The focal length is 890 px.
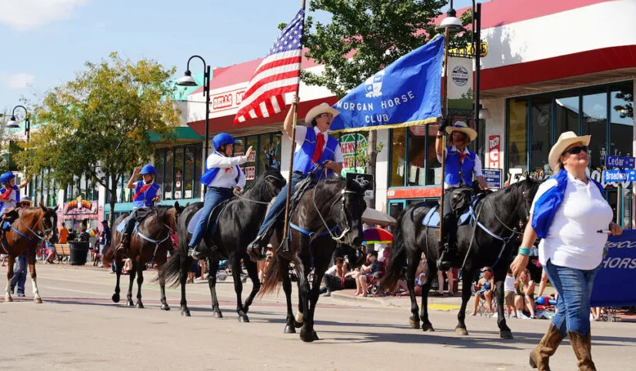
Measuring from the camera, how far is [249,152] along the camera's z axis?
42.2 ft

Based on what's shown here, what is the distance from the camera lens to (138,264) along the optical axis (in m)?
17.1

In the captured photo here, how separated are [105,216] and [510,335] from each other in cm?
4448

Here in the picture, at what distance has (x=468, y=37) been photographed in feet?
88.2

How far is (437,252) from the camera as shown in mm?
12816

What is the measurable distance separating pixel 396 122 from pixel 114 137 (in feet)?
90.5

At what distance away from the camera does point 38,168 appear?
40.0 m

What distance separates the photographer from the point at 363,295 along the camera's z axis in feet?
73.8

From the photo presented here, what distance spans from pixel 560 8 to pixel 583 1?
73 centimetres

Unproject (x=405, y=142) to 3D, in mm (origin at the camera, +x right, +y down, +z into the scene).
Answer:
(3351, -1661, 34037)

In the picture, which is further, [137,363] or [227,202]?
[227,202]

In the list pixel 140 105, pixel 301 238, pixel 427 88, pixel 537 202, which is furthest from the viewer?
pixel 140 105

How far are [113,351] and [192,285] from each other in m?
18.0

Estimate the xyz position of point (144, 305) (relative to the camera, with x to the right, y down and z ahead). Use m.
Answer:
(-3.40, 2.35, 17.61)

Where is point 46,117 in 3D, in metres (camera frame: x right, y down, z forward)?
(-11.79, -2.96, 38.82)

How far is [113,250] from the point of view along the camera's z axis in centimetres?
1793

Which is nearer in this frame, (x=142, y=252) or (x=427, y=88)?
(x=427, y=88)

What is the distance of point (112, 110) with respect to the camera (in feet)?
128

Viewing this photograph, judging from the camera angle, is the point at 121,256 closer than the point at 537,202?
No

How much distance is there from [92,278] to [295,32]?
794 inches

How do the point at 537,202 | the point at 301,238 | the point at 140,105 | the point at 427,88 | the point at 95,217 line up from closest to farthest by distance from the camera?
the point at 537,202 < the point at 301,238 < the point at 427,88 < the point at 140,105 < the point at 95,217

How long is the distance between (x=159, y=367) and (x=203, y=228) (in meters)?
5.85

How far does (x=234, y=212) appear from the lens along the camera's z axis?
1366 centimetres
